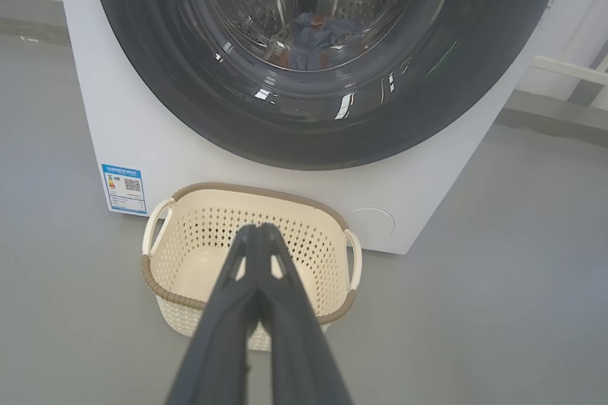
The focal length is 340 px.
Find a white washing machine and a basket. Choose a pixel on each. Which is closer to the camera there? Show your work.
White washing machine: pixel (383, 44), depth ≈ 42.3 cm
Basket: pixel (211, 207), depth ≈ 56.4 cm
Compare the depths: 42.3 < 56.4
Closer: white washing machine
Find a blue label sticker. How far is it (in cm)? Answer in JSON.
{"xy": [122, 178], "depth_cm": 56.1}
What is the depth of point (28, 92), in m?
0.86
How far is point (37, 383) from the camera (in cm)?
40.8
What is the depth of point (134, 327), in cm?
48.5
